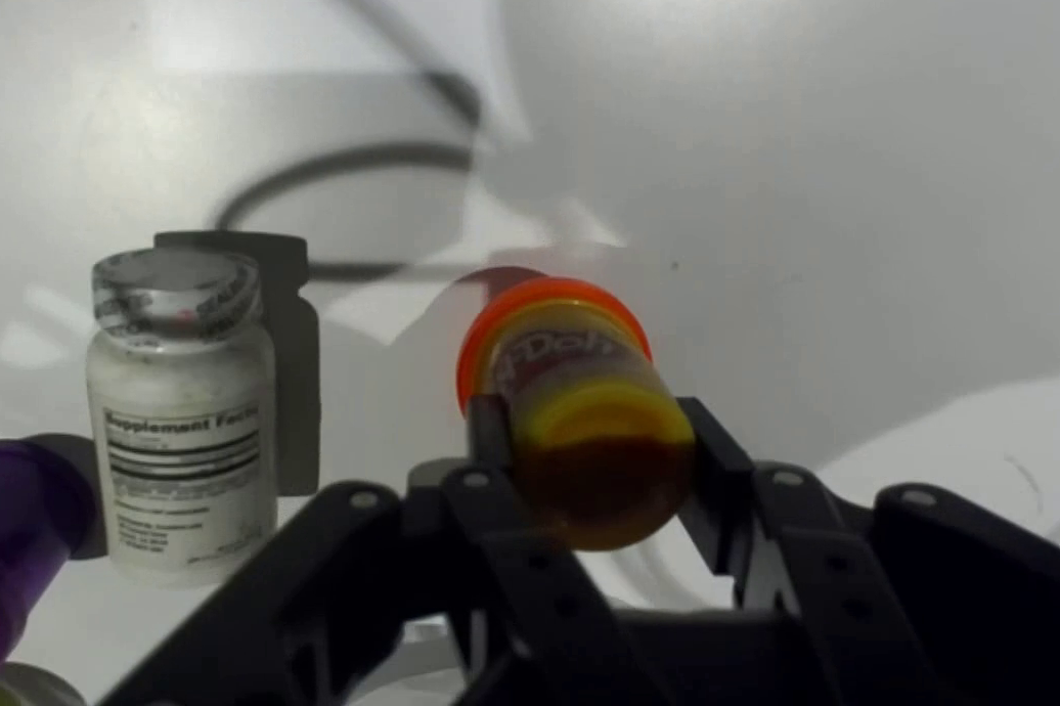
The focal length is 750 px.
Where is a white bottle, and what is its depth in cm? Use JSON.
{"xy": [181, 351], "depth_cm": 17.9}
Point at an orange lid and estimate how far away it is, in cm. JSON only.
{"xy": [549, 288], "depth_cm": 19.5}
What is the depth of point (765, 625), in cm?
9.5
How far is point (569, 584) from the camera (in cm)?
9.3
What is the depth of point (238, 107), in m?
0.198
